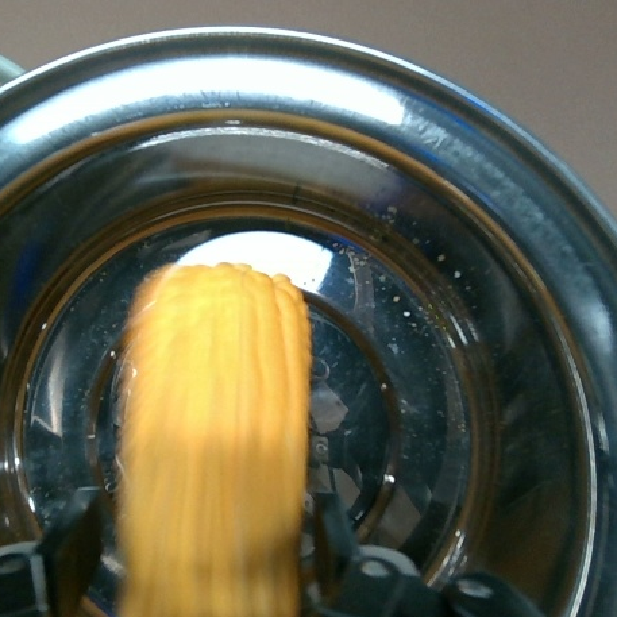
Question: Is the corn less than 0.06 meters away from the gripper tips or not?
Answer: yes

